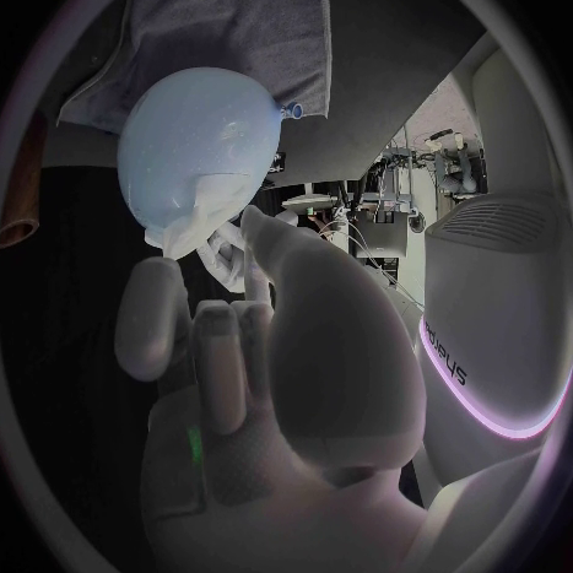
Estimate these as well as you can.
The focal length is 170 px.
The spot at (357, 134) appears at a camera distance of 0.293 metres.
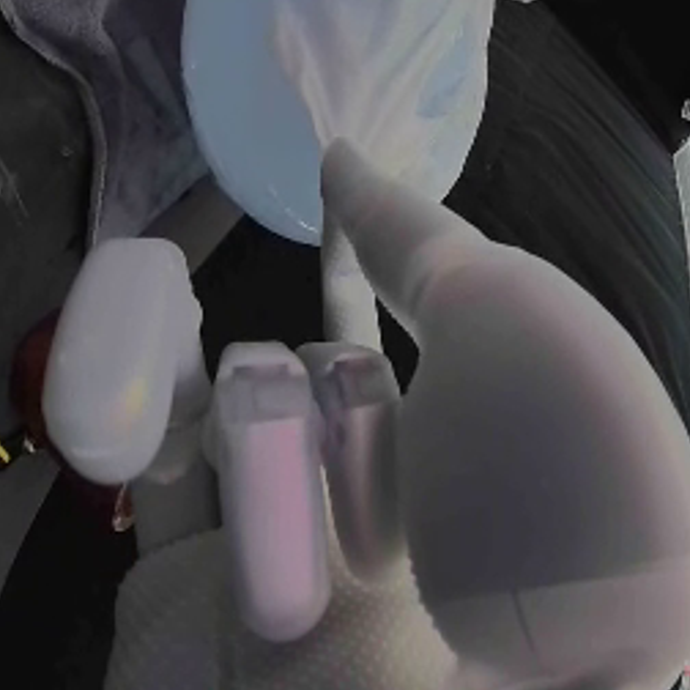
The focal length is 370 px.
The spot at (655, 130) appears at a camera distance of 1.687 metres.
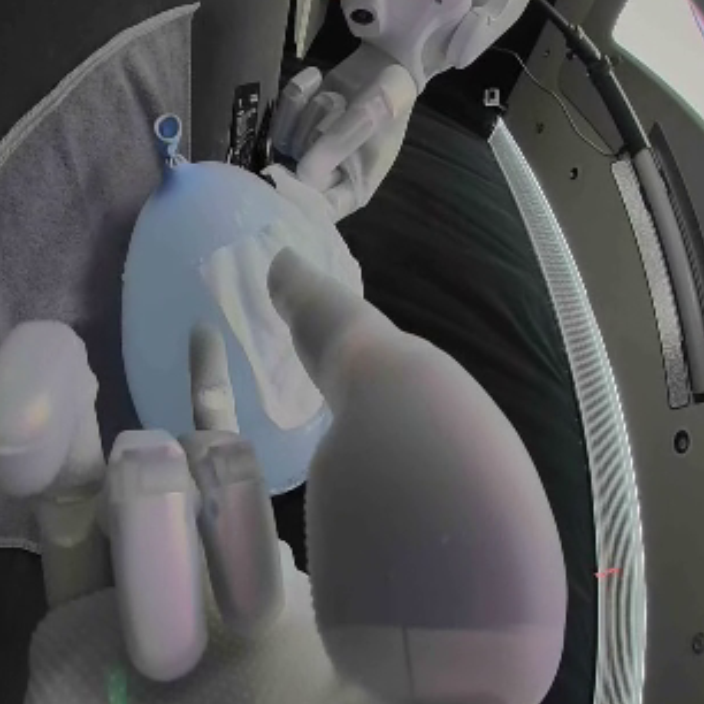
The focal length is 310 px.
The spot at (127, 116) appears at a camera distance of 0.133 metres.
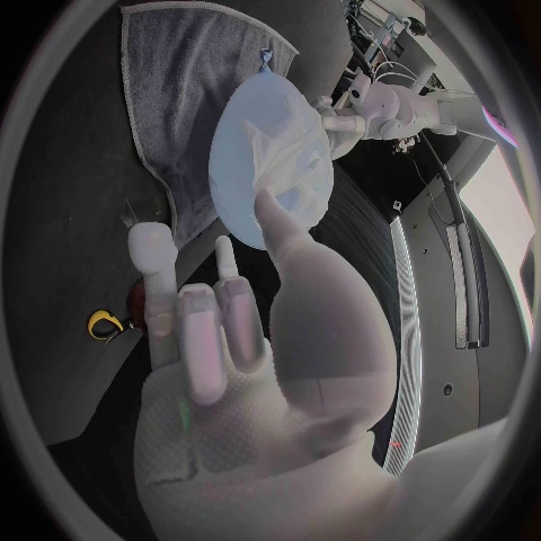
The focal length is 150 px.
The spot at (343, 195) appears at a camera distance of 1.615 metres.
